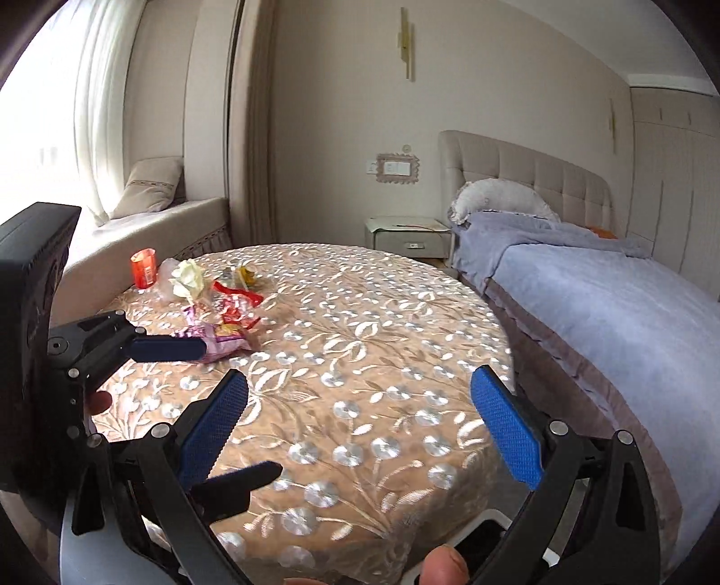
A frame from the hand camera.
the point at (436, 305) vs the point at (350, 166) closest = point at (436, 305)
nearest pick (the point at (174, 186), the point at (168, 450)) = point at (168, 450)
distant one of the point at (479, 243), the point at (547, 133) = point at (547, 133)
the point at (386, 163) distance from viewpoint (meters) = 1.60
